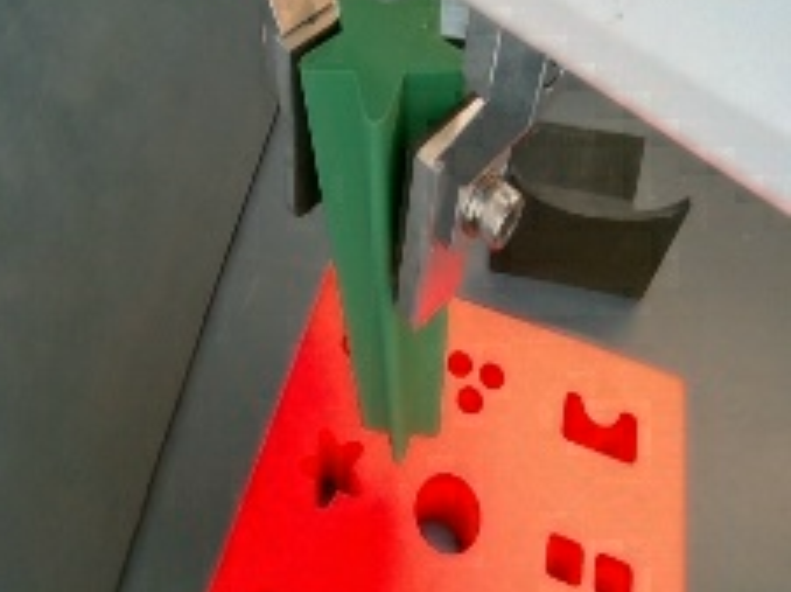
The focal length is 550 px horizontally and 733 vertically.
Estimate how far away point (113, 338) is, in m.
0.35
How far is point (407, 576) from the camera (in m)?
0.28
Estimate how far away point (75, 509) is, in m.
0.32
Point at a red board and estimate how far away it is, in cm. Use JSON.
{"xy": [554, 474], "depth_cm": 30.7}
